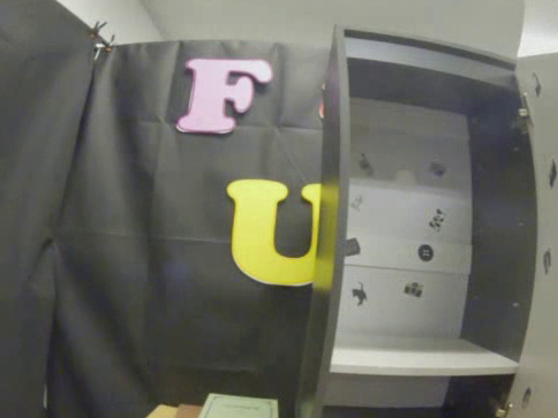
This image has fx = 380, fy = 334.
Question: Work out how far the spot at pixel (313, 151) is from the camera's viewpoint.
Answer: The distance from the camera to the spot at pixel (313, 151) comes out to 46 inches.

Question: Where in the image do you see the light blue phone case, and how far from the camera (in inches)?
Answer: This photo doesn't show any light blue phone case.

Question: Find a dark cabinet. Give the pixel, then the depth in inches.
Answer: (407, 220), 35 inches

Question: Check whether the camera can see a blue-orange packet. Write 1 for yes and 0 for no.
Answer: 0

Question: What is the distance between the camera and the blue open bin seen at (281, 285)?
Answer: I don't see any blue open bin in this image.

